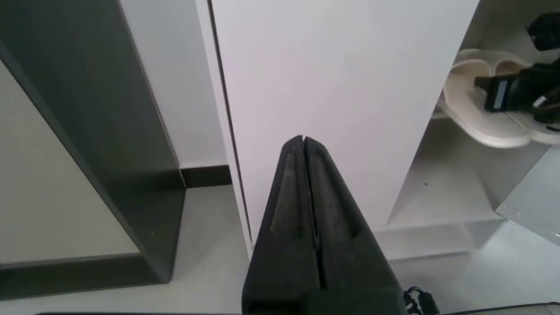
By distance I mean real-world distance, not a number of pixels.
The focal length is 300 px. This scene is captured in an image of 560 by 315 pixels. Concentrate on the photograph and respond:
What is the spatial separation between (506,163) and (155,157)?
804 millimetres

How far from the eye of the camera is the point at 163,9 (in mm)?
627

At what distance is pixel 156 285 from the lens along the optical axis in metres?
0.753

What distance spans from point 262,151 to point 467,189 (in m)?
0.548

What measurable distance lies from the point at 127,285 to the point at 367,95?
2.343ft

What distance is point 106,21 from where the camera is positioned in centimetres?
56.2

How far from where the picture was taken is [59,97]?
418 mm

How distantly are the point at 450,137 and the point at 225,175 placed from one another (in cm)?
66.5

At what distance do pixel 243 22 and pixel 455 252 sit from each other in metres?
0.768

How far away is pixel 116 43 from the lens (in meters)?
0.595

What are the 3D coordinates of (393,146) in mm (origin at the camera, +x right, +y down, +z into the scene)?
(183, -17, 486)

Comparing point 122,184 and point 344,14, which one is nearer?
point 344,14

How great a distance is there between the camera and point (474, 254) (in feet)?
2.623

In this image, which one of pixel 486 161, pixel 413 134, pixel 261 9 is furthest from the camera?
pixel 486 161

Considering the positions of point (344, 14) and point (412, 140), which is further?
point (412, 140)

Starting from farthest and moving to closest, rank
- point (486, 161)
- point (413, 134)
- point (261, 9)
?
point (486, 161), point (413, 134), point (261, 9)

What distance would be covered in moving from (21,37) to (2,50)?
0.109ft

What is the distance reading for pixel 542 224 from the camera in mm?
616

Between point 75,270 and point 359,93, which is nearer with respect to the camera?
point 359,93

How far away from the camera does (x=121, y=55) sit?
0.608 meters

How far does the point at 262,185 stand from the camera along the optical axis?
20.92 inches

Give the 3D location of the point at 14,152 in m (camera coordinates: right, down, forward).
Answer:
(-0.388, -0.007, 0.436)

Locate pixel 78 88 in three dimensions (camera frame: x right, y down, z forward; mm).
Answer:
(-311, -106, 464)
